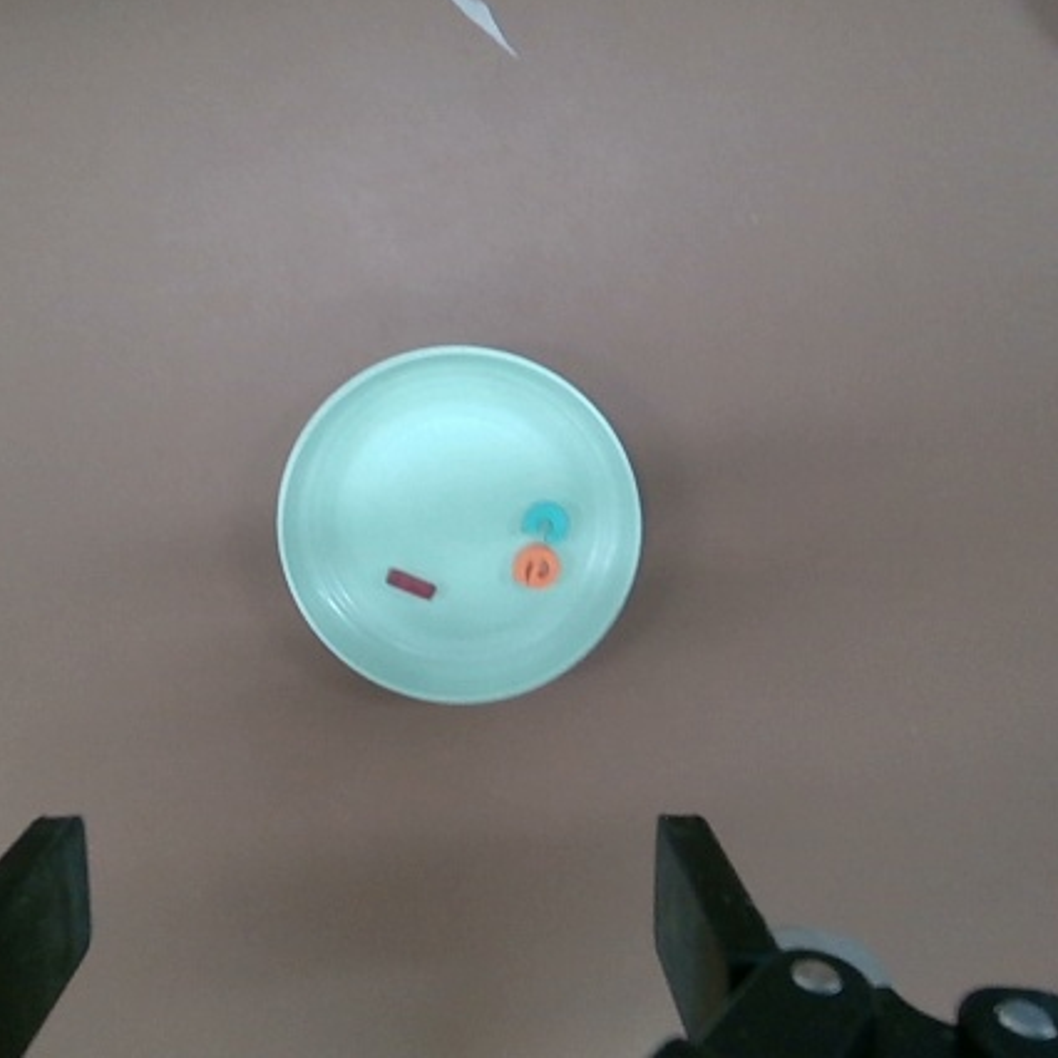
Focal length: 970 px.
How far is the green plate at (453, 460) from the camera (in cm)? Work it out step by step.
Actual span ~ 19.6 cm
Edge pixels: (279, 525), (639, 525)
Apparent span = 639 - 279 = 360 px
Distance from the camera = focal length * actual span / apparent span = 970 * 19.6 / 360 = 52.8 cm
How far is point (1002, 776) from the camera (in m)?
0.56
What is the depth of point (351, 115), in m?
0.52
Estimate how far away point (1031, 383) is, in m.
0.53
